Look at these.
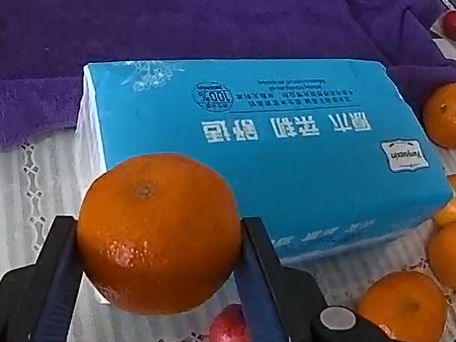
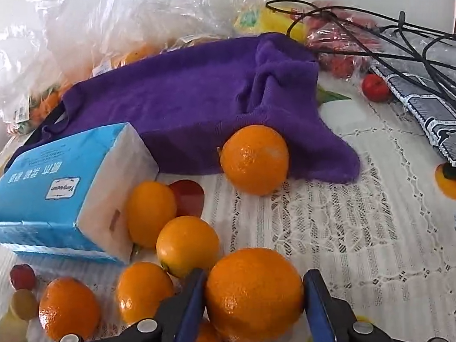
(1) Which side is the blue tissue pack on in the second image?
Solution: left
